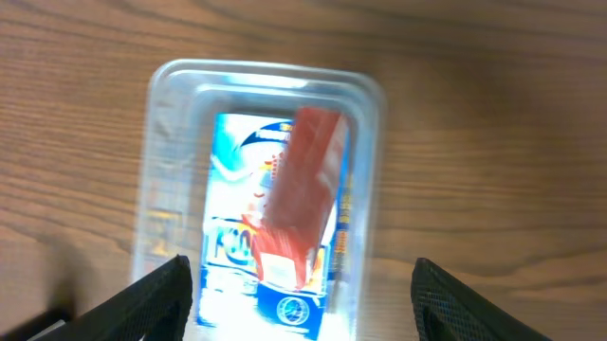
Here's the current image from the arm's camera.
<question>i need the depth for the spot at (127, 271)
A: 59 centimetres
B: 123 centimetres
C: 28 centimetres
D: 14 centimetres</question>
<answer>C</answer>
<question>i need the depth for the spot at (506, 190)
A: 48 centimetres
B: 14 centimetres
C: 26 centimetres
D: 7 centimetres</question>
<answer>C</answer>
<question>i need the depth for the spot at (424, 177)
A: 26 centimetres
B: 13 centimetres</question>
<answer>A</answer>
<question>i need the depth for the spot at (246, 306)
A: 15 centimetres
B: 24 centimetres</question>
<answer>B</answer>
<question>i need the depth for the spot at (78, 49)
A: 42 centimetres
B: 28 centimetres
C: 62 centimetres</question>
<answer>B</answer>
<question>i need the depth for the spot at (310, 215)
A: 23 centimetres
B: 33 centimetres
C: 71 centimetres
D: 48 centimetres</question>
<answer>A</answer>
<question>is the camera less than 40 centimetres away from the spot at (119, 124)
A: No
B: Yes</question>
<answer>B</answer>
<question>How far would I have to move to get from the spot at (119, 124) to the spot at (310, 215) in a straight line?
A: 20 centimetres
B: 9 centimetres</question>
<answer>A</answer>
